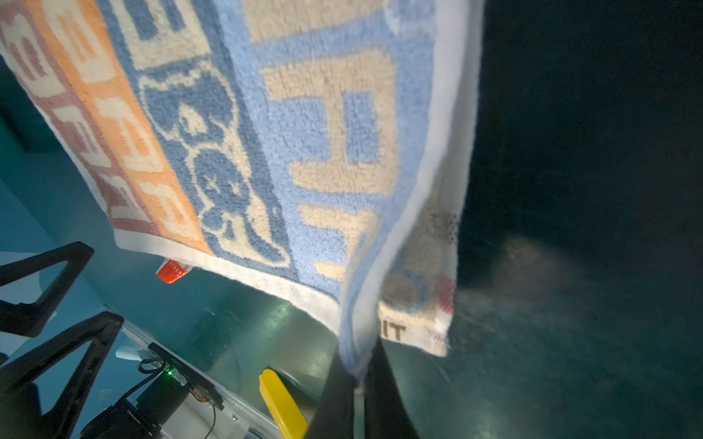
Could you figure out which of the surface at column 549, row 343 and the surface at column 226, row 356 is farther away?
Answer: surface at column 226, row 356
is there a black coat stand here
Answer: No.
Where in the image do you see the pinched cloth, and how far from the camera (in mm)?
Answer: column 266, row 132, 80 millimeters
